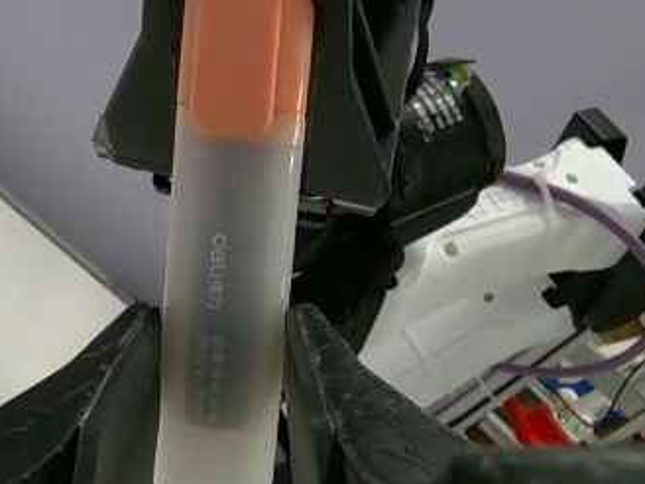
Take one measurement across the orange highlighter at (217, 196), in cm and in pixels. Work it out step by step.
Real size ~ 2.3 cm
Opposite edges: (172, 192), (295, 204)
Apparent size = sqrt((295 - 172)**2 + (204 - 192)**2) = 124 px
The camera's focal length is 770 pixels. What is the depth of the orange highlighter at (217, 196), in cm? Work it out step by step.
Depth = focal length * real size / apparent size = 770 * 2.3 / 124 = 14.3 cm
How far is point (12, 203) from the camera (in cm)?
75.3
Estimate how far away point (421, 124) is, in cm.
29.2
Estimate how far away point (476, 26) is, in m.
0.702
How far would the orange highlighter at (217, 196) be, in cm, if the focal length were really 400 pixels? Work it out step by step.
Depth = focal length * real size / apparent size = 400 * 2.3 / 124 = 7.4 cm
